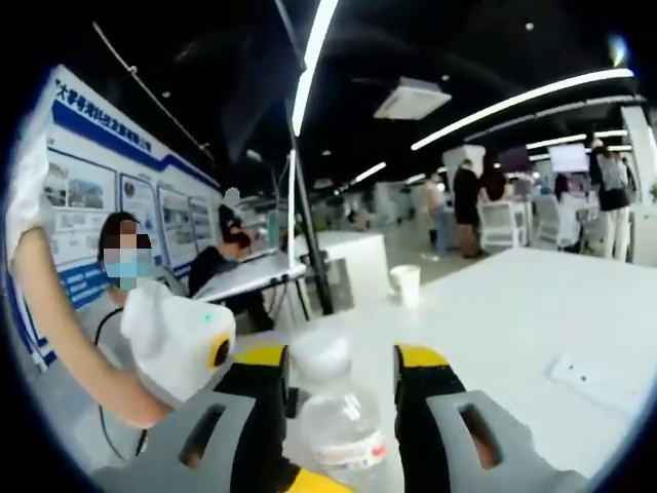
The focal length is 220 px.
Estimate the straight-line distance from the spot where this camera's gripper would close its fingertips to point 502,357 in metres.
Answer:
0.274

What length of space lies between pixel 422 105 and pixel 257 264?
10.622 feet

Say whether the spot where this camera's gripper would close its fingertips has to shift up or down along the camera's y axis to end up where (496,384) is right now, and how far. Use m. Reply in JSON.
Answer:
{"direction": "down", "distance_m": 0.119}

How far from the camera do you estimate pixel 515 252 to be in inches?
25.46

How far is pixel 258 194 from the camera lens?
4092 mm

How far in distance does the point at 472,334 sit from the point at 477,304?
4.62 inches

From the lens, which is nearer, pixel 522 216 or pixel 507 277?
pixel 507 277

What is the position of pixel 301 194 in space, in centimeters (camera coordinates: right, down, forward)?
(-10.5, -15.5, 57.6)

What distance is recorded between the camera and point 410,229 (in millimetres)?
4508

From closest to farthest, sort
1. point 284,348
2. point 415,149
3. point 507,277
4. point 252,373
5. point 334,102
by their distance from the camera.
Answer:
1. point 252,373
2. point 284,348
3. point 507,277
4. point 334,102
5. point 415,149

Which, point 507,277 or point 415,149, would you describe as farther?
point 415,149

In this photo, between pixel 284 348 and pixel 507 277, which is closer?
pixel 284 348

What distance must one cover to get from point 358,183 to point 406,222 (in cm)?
132.5

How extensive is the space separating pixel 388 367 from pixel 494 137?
14.923 ft

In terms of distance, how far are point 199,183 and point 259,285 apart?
402.4cm

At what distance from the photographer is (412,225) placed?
4.497 m

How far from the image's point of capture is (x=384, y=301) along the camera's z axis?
557mm

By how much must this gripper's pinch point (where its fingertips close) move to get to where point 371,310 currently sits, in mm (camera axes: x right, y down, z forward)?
(67, 92, 395)

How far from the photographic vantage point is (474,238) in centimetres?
271.3

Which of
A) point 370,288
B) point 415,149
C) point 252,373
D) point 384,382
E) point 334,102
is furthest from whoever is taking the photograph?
point 415,149

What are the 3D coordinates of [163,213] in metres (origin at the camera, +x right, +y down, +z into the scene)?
(-2.224, -0.482, 2.056)

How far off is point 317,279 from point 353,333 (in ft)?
0.729

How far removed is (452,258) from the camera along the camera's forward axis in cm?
317.8

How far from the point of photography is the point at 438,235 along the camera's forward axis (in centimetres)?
345.3

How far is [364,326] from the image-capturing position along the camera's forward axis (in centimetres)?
45.5

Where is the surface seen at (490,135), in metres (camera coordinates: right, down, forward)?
(2.894, -2.233, 2.992)

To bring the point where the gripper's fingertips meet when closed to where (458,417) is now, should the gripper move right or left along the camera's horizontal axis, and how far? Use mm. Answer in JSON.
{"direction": "right", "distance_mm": 26}
